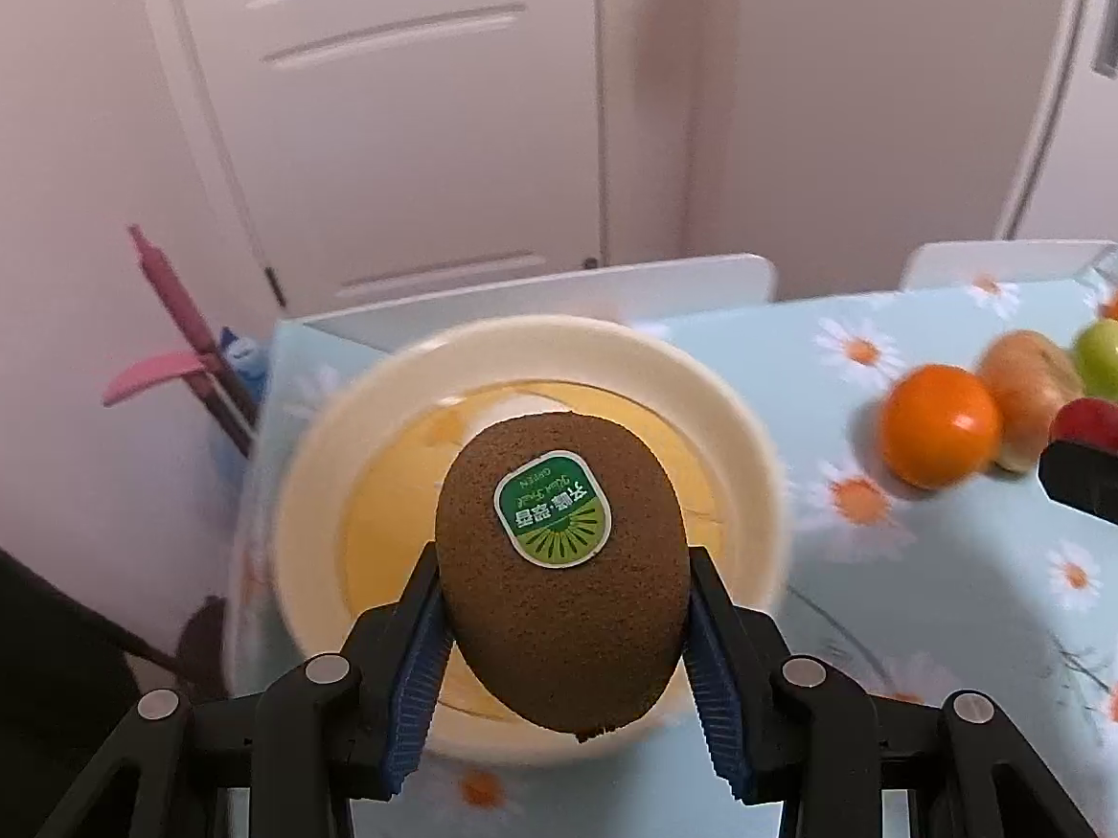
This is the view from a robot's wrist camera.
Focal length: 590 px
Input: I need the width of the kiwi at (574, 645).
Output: 4.2 cm
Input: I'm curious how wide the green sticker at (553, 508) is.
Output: 1.7 cm
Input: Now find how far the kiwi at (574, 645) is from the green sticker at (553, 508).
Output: 2.3 cm
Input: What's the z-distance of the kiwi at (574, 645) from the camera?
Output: 8.8 cm
